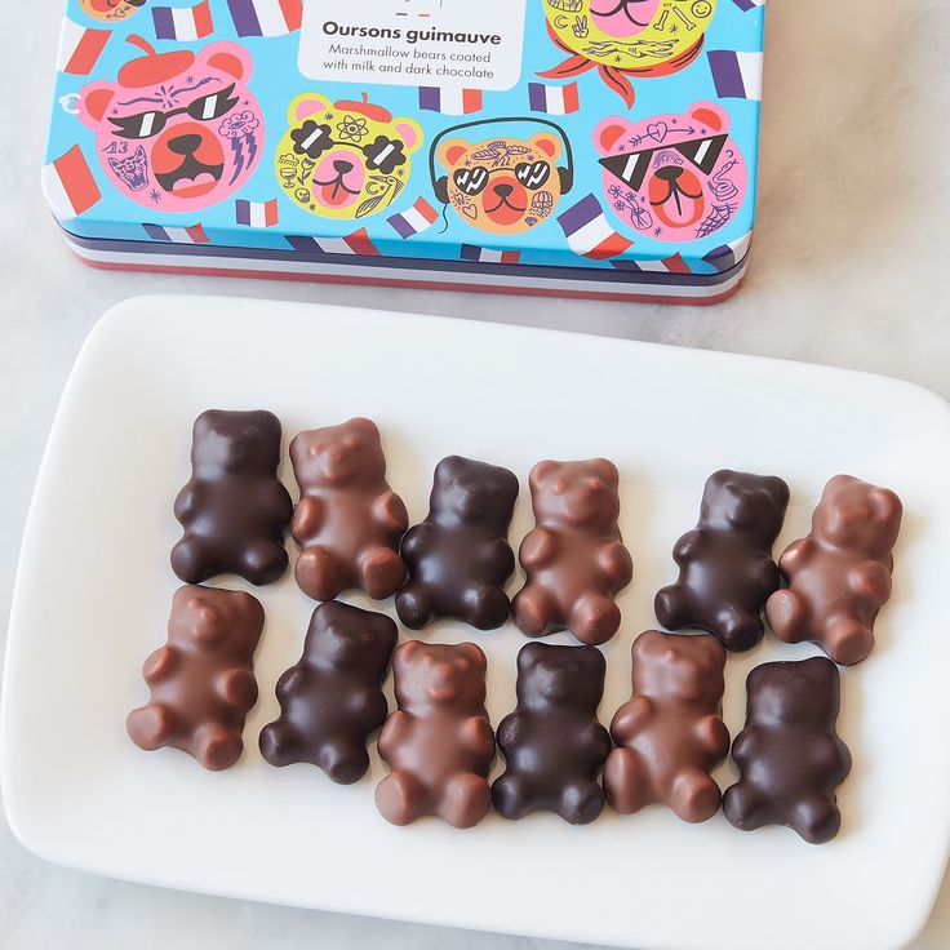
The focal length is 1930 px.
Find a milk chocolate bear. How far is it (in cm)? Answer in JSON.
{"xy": [670, 728], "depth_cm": 51.7}
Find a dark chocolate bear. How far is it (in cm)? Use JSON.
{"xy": [790, 751], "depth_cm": 51.3}
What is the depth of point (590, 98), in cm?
55.4
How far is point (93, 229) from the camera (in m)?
0.554
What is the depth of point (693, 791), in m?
0.509
